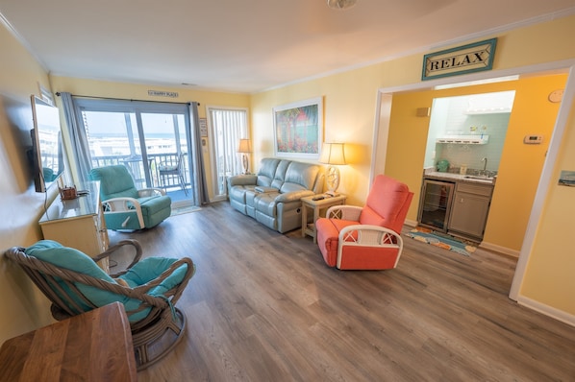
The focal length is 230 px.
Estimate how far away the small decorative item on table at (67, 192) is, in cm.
241.6
